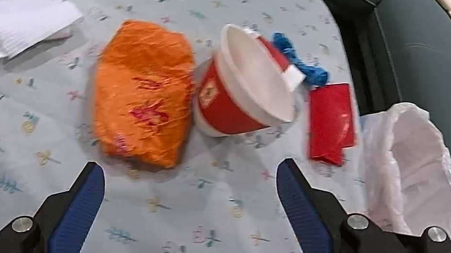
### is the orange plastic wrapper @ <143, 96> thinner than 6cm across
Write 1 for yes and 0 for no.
0

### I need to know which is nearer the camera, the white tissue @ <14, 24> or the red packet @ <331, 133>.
white tissue

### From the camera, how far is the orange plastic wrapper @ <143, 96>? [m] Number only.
0.249

